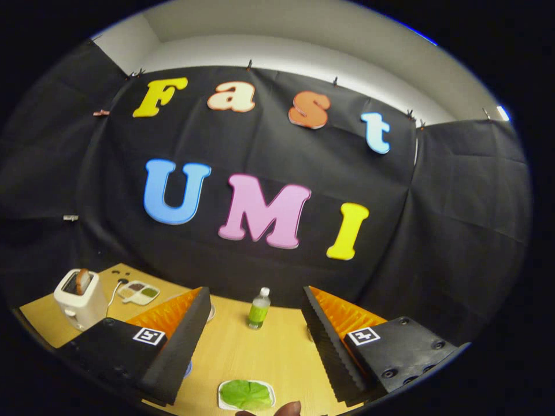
Checking: how far is the white divided dish at (138, 293) from my camera right now? Answer in cm. 55.5
How much distance separates the camera from the wooden table at (232, 352)? Answer in cm. 41.5
How far does the camera sit from point (290, 160)? Answer in cm. 81.2
What's the depth of point (189, 225) in this frame? Answer in cm. 78.8
need distance point (251, 293) to the white divided dish at (138, 293)
Answer in cm. 53.6
From the camera, how far is point (251, 293)? Answer in cm. 82.9
Are the camera and point (343, 238) separated by more than 200 cm? No.
